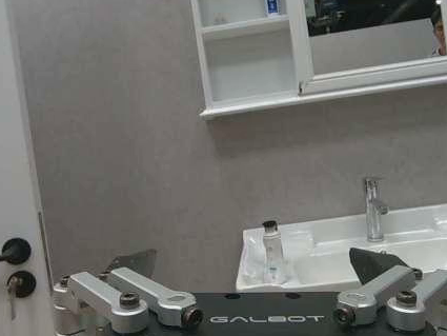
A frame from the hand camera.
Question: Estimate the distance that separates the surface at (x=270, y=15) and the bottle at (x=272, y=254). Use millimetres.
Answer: 707 mm

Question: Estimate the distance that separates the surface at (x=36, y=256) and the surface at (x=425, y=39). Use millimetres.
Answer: 1166 mm

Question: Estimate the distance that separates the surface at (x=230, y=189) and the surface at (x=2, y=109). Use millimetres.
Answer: 691 mm

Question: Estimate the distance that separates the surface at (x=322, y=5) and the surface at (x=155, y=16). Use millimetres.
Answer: 512 mm

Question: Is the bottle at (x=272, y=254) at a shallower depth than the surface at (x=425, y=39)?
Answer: Yes

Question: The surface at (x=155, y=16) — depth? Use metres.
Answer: 1.291 m

